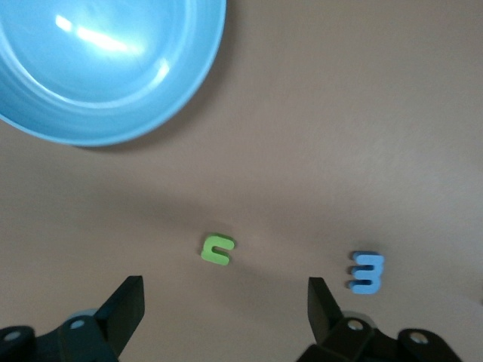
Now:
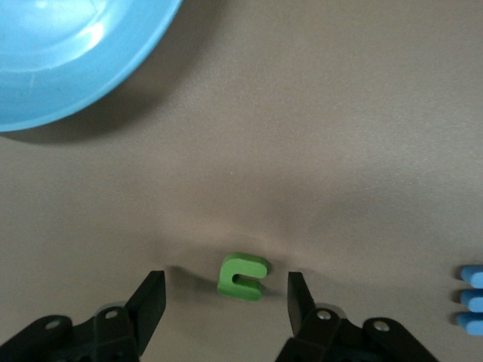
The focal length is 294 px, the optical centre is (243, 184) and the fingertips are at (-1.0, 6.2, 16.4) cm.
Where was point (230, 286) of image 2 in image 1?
[209, 253]
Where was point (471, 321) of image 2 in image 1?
[355, 285]
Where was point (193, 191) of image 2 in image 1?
[191, 191]
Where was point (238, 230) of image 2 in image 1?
[218, 219]
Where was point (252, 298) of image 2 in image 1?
[222, 262]
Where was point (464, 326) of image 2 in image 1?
[351, 288]
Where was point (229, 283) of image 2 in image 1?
[209, 251]
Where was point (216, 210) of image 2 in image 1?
[205, 204]
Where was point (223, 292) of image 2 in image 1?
[204, 256]
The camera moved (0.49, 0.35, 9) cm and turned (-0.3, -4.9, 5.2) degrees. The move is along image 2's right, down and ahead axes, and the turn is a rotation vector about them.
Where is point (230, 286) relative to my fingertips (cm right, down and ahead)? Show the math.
Same point in image 1: (209, 253)
Lens distortion: small
Corrected for the turn = (209, 253) rotated by (0.3, 4.9, -5.2) degrees = (241, 253)
Shift in y = 253 - 286 = -33 px
Pixels from centre = 253 - 184 = 69 px
Depth = (focal length · move down - pixels from centre · move ahead) / shift = (294 · 0.35 - 69 · 9) / (-33) = (102.9 - 621) / (-33) = -518.1 / (-33) = 15.7 cm
Right of the camera = (x - centre x) · depth / focal length = (230 - 243) · 15.7 / 294 = -0.7 cm
Down from the camera = (y - centre y) · depth / focal length = (286 - 184) · 15.7 / 294 = 5.4 cm
From the fingertips = (right, down, depth) - fingertips = (-0.7, 5.4, 15.7) - (-1.0, 6.2, 16.4) = (0.3, -0.8, -0.7) cm
Would the fingertips close on that exact spot? yes
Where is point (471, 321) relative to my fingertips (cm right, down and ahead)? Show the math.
Same point in image 1: (355, 285)
Lens distortion: small
Corrected for the turn = (355, 285) rotated by (0.3, 4.9, -5.2) degrees = (394, 275)
Shift in x = 394 - 471 = -77 px
Pixels from centre = 394 - 243 = 151 px
Depth = (focal length · move right - pixels from centre · move ahead) / shift = (294 · 0.49 - 151 · 9) / (-77) = (144.06 - 1359) / (-77) = -1214.94 / (-77) = 15.8 cm
Right of the camera ≈ 12.4 cm
Down from the camera ≈ 7.5 cm
From the fingertips = (right, down, depth) - fingertips = (12.4, 7.5, 15.8) - (-1.0, 6.2, 16.4) = (13.4, 1.3, -0.6) cm
Would the fingertips close on that exact spot? no
